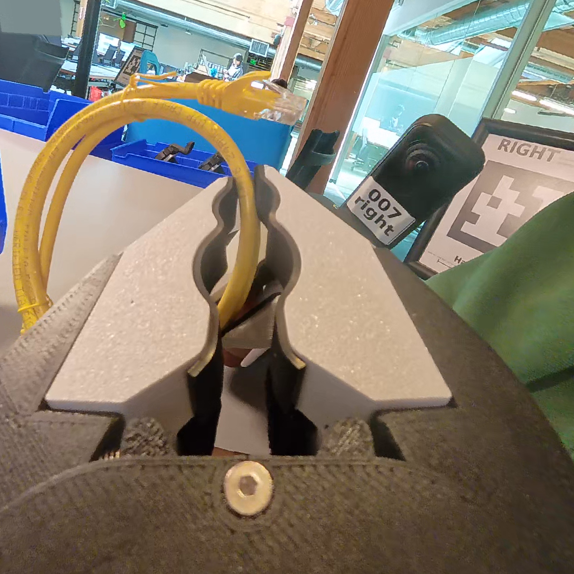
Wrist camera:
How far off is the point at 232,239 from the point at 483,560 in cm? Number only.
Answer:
14.1
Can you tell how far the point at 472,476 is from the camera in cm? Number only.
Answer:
6.3
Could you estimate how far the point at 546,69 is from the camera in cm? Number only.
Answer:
332.9
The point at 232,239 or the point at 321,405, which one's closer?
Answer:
point at 321,405
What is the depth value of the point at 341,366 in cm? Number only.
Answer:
7.4
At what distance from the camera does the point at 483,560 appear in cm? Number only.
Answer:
5.3
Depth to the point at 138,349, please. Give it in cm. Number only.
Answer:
7.3
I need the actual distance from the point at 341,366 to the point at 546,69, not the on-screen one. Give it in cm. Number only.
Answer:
432.9
